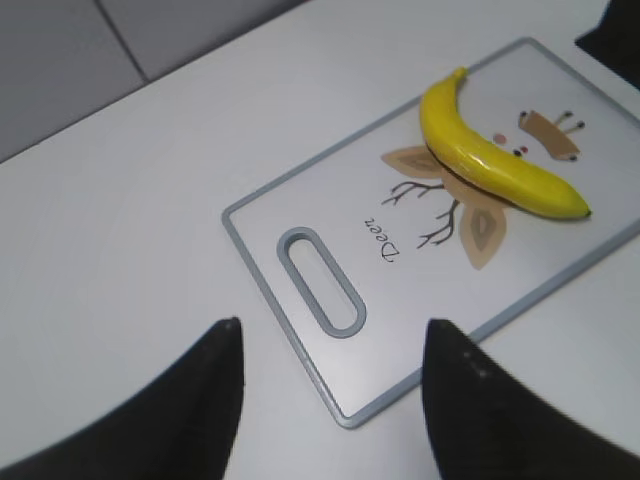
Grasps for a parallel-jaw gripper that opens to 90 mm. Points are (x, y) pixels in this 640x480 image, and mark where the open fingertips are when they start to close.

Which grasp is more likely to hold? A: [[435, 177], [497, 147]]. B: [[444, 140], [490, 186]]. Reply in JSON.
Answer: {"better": "A", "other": "too_narrow"}

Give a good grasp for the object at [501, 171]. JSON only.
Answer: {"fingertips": [[449, 202], [520, 148]]}

